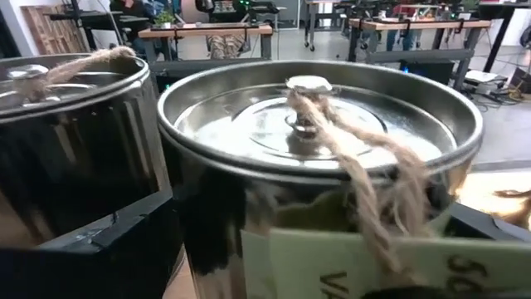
Seen from the wrist camera, the silver-grey metal jar near (84, 164) sits off the gripper axis vertically, at 2.5 cm up.
Laterally, the silver-grey metal jar near (84, 164) lies away from the gripper tips by 6.4 cm to the left.
